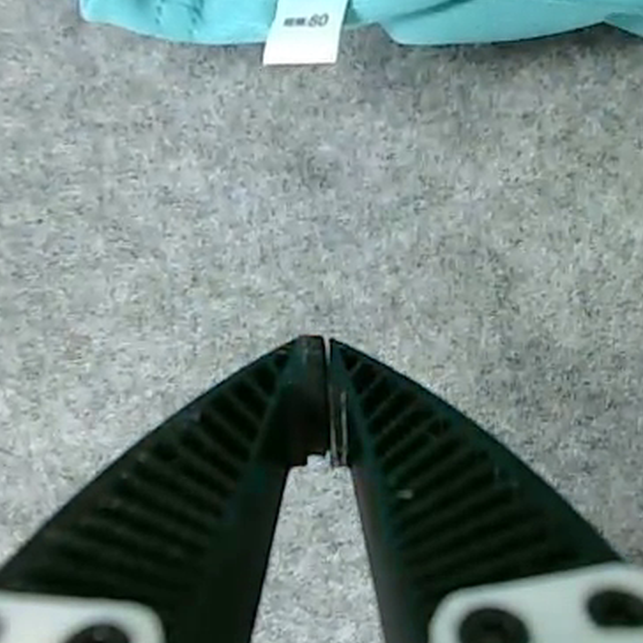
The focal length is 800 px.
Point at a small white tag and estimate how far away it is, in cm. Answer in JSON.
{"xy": [304, 30], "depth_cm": 15.2}
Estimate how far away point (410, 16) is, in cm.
15.6
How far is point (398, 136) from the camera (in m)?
0.179
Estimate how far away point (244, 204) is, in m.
0.186
